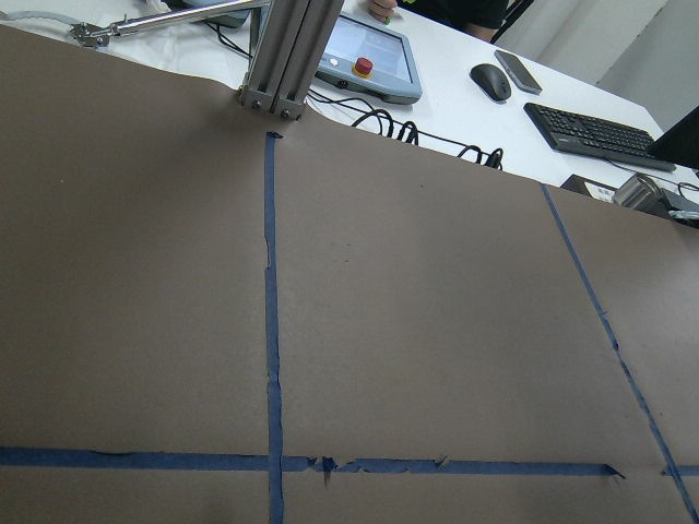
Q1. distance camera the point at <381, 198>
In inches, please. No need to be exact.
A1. 22

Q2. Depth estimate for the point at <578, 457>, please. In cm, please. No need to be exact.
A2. 45

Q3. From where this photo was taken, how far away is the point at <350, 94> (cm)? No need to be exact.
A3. 85

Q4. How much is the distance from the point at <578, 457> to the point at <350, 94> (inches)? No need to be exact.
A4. 25

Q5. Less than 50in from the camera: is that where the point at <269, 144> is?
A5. Yes.

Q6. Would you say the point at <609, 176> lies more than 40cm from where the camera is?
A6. Yes.

